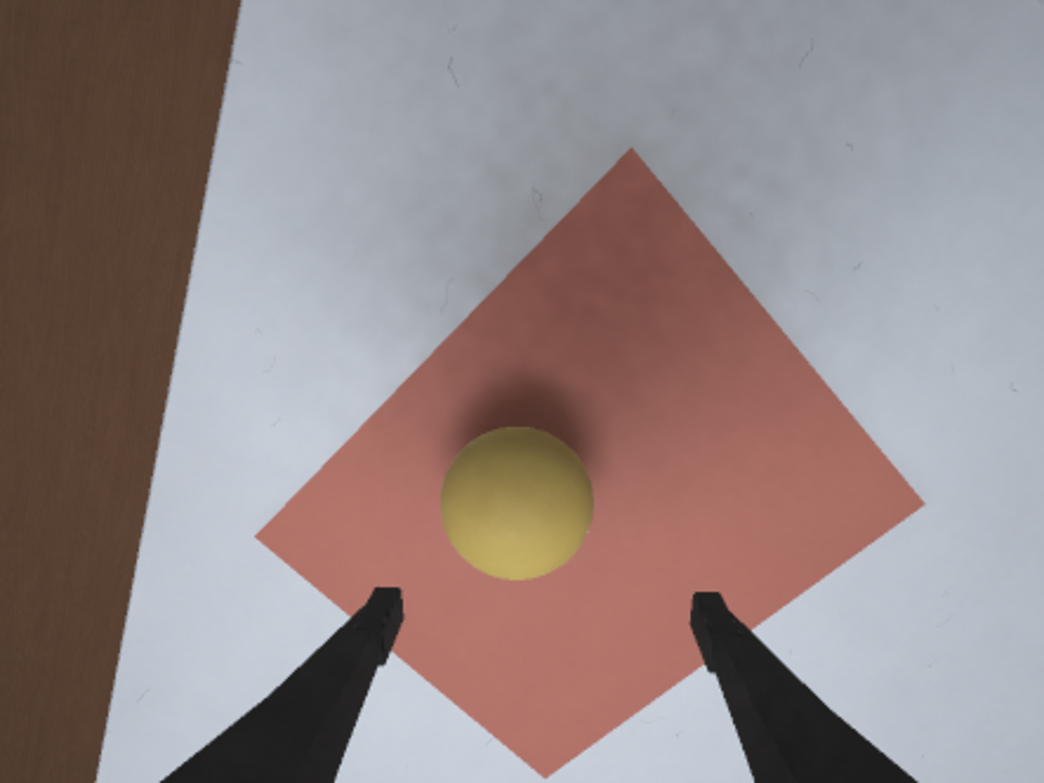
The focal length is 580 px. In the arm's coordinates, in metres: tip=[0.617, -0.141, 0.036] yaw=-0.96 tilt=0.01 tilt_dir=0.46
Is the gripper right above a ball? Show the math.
Ball: at (517, 503)
Where the gripper would land: (546, 518)
Error right in the image ≈ -0.011 m
Error up in the image ≈ 0.007 m
Image right, in the arm's axes = (cos(yaw), sin(yaw)) = (cos(-0.96), sin(-0.96)) = (0.574, -0.819)
Image up, in the arm's axes = (-sin(yaw), cos(yaw)) = (0.819, 0.574)
Move = error right × image right + error up × image up = -0.011 × (0.574, -0.819) + 0.007 × (0.819, 0.574) = (-0.001, 0.013) m
Goal = tip + move = (0.617, -0.141) + (-0.001, 0.013) = (0.616, -0.128) m
Length of the move = √((-0.001)² + 0.013²) = 0.013 m
Lined up (within 0.02 m)? 0.013 < 0.02, so yes
